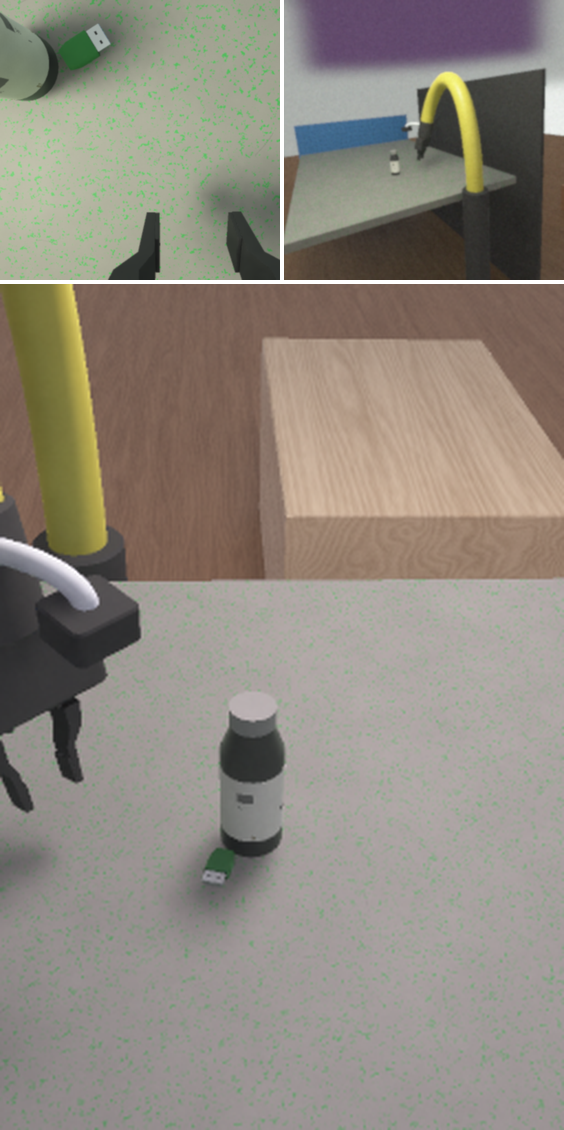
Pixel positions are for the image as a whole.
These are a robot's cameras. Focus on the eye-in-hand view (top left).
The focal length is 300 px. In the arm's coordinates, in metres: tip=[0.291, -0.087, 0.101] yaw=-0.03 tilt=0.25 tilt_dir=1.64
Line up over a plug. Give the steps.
Plug: pixel (84, 47)
Spot straight below the gripper: (187, 200)
Error right in the picture ≈ -0.061 m
Error up in the picture ≈ 0.094 m
Picture right, in the arm's axes = (cos(yaw), sin(yaw)) = (cos(-0.03), sin(-0.03)) = (1.000, -0.030)
Picture up, in the arm's axes = (-sin(yaw), cos(yaw)) = (0.030, 1.000)
Move = error right × picture right + error up × picture up = -0.061 × (1.000, -0.030) + 0.094 × (0.030, 1.000) = (-0.058, 0.096) m
Goal = tip + move = (0.291, -0.087) + (-0.058, 0.096) = (0.233, 0.009) m
Length of the move = √((-0.058)² + 0.096²) = 0.112 m
Lined up to begin with (within 0.02 m)? 0.112 ≥ 0.02, so no
